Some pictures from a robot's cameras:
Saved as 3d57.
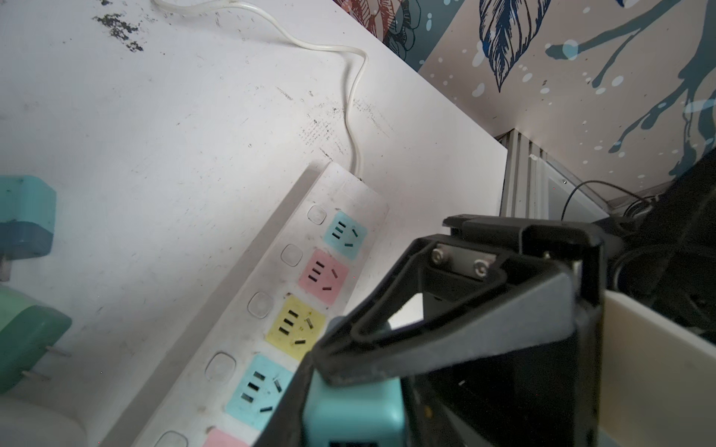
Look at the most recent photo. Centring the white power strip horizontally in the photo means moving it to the right.
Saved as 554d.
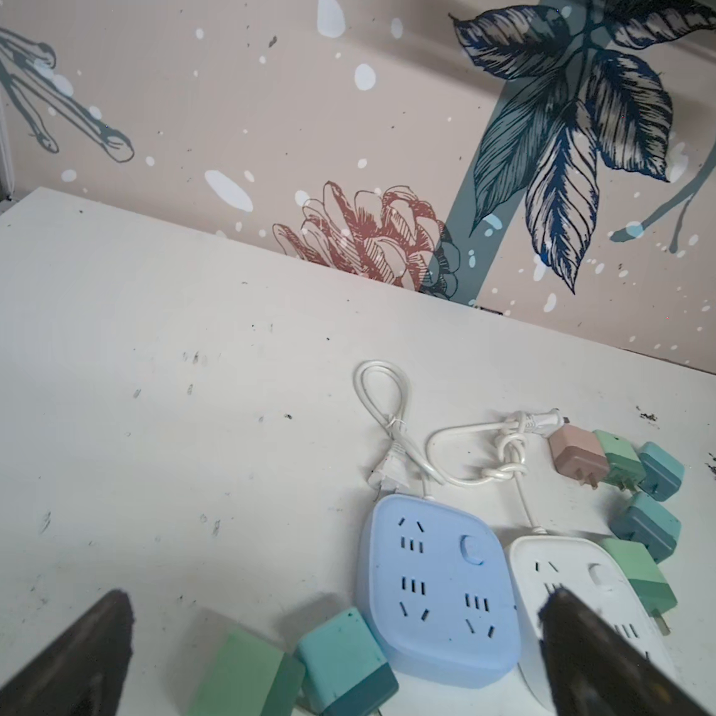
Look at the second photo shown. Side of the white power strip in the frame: right.
